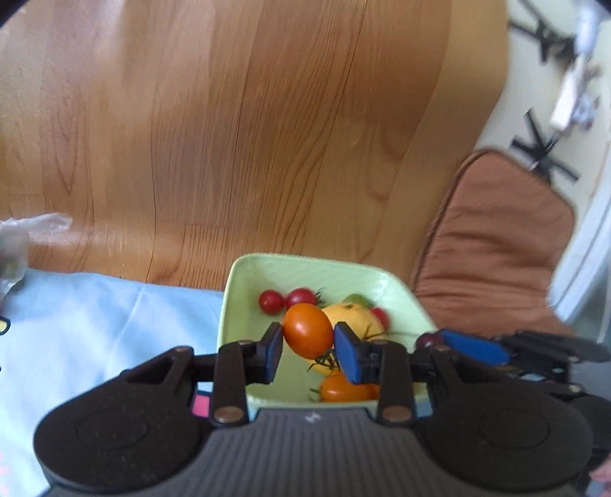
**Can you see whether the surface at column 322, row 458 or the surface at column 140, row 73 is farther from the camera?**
The surface at column 140, row 73

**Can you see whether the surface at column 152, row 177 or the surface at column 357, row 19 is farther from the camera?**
The surface at column 152, row 177

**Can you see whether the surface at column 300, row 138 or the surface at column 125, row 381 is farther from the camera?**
The surface at column 300, row 138

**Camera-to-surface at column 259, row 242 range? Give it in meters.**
About 0.32 meters

